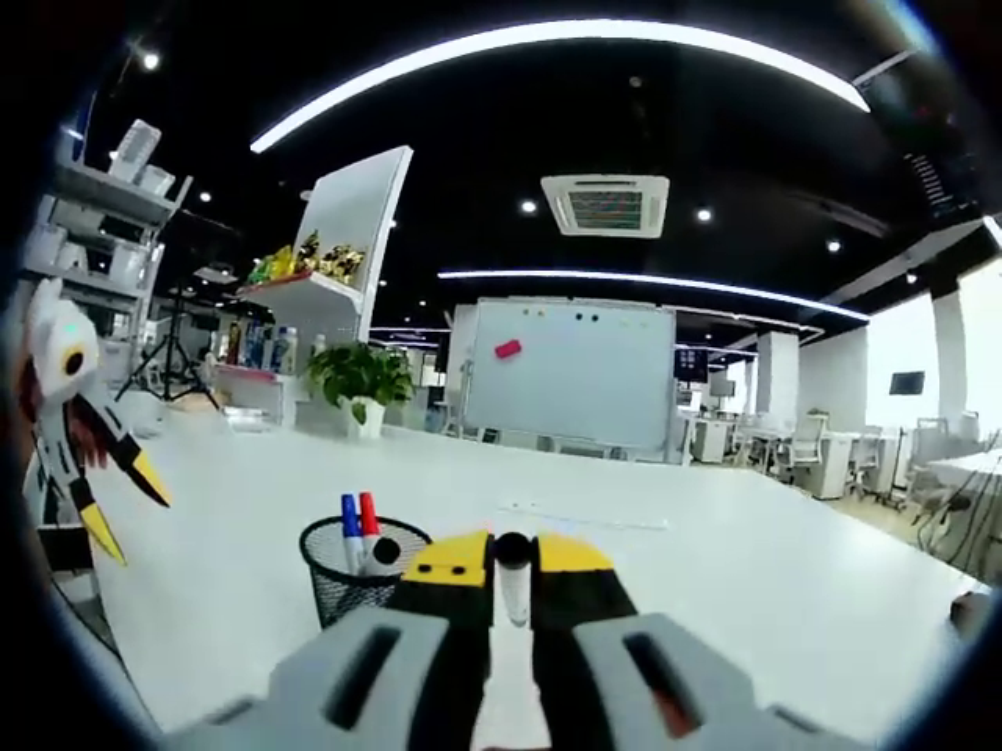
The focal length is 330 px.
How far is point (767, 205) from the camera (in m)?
2.07
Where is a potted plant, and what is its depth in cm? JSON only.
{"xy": [360, 376], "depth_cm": 87.8}
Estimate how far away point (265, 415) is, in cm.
89.9
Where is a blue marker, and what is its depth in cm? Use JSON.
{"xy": [349, 517], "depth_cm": 19.1}
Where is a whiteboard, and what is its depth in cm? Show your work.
Location: (589, 376)
Edges: (473, 358), (672, 380)
Size in the image = sqrt((672 - 473)^2 + (380 - 358)^2) = 200 px
Actual size: about 87.6 cm
Depth = focal length * actual size / size in the image = 330 * 87.6 / 200 = 144.5 cm
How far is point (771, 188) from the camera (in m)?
1.86
